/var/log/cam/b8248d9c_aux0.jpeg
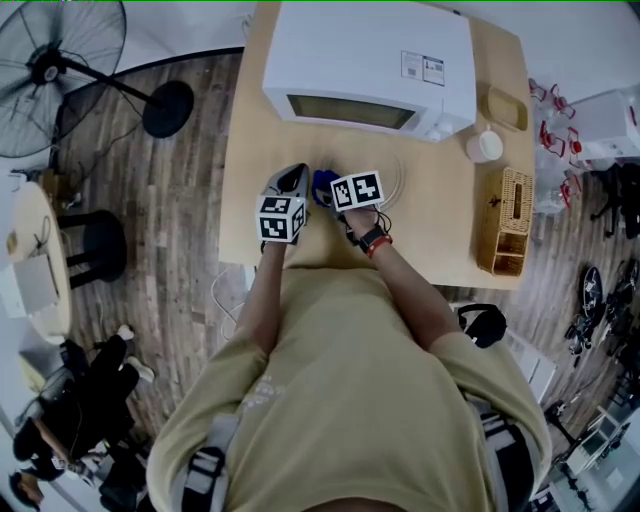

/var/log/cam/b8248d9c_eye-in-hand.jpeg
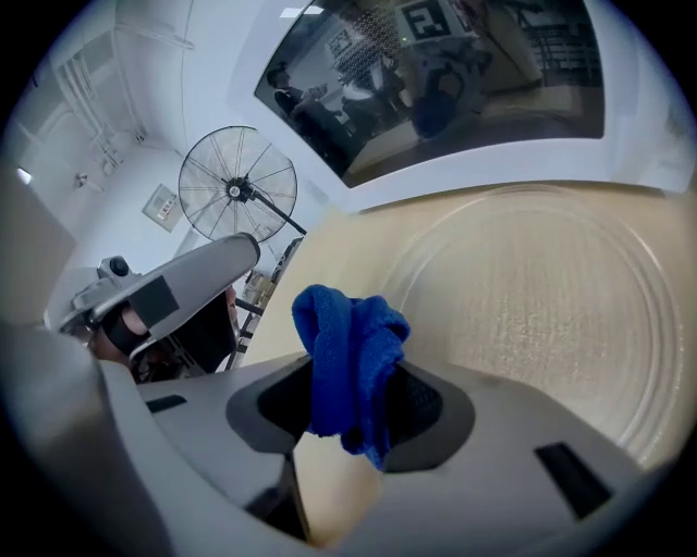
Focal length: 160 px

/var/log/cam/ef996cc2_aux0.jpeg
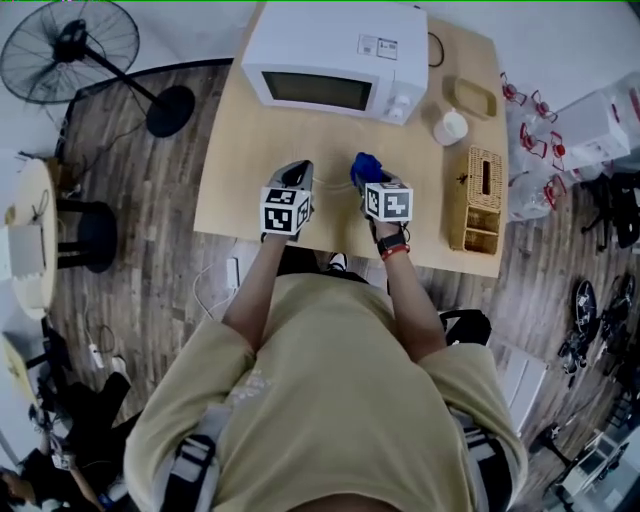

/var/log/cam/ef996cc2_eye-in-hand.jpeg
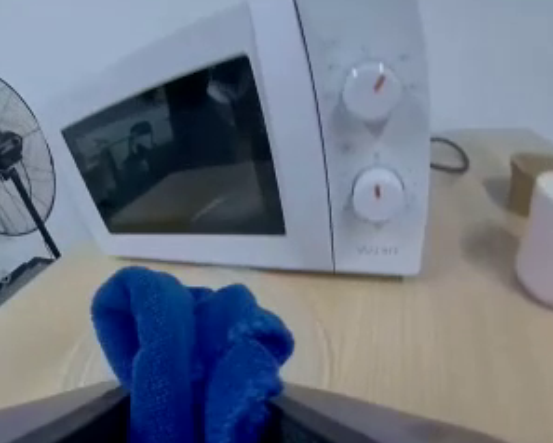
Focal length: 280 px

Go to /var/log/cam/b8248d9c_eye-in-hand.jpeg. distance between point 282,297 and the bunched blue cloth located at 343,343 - 262 mm
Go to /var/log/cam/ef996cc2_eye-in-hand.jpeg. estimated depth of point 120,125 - 270 mm
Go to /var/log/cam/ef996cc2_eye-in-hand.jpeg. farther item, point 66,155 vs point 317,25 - point 66,155
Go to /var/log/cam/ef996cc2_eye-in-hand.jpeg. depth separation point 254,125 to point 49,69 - 784 mm
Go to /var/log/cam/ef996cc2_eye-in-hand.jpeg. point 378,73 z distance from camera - 180 mm
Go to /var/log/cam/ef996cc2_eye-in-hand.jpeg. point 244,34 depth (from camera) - 198 mm
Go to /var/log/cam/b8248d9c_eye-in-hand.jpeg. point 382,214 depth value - 226 mm
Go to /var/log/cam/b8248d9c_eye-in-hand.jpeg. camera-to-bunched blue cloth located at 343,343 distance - 80 mm
